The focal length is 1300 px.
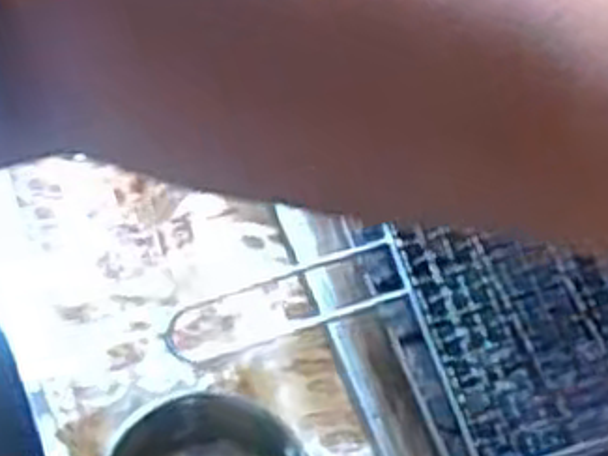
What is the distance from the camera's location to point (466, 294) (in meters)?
0.74

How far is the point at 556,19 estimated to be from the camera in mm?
243

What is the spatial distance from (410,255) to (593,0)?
51.3 centimetres

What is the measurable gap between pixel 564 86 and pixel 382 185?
0.187 ft

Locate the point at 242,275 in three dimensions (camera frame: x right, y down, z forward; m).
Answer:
(-0.045, 0.035, 0.959)

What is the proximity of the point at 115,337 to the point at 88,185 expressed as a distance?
12.7cm

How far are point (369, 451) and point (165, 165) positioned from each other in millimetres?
600

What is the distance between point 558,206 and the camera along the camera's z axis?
252 mm

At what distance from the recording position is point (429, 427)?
72.6 cm

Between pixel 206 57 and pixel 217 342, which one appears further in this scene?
pixel 217 342

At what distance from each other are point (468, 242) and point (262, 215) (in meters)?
0.25

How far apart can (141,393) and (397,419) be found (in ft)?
0.81

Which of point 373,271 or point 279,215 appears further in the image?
point 279,215

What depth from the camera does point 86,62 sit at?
11.29 inches

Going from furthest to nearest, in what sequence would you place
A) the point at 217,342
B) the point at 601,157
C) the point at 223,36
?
1. the point at 217,342
2. the point at 223,36
3. the point at 601,157

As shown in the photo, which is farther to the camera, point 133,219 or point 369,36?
point 133,219

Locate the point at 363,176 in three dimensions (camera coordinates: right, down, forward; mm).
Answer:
(13, -11, 281)

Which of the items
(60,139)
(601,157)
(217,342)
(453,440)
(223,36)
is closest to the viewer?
(601,157)

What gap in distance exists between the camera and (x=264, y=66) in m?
0.27

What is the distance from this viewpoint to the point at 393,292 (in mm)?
738

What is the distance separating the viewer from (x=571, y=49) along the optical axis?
24.0cm

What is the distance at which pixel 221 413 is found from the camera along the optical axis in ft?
2.86

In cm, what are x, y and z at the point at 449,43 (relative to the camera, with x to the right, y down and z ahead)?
(2.8, -3.5, 24.9)
